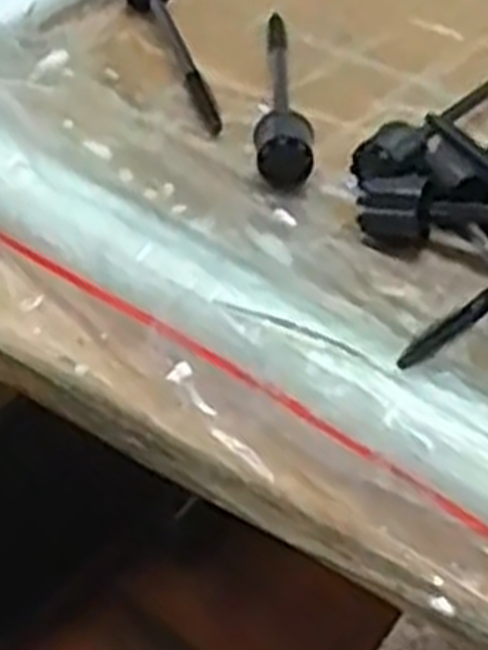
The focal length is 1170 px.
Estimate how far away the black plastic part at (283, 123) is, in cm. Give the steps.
Endpoints: (270, 16), (292, 190)
Real size ≈ 4.8 cm
Apparent size = √((292 - 270)² + (190 - 16)²) = 175 px
Distance = focal length × real size / apparent size = 1170 × 4.8 / 175 = 32.1 cm
